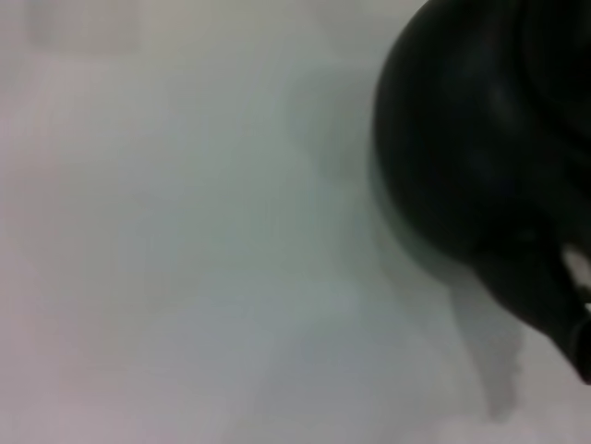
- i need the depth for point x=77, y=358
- 20 cm.
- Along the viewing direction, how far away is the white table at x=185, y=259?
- 22 cm.
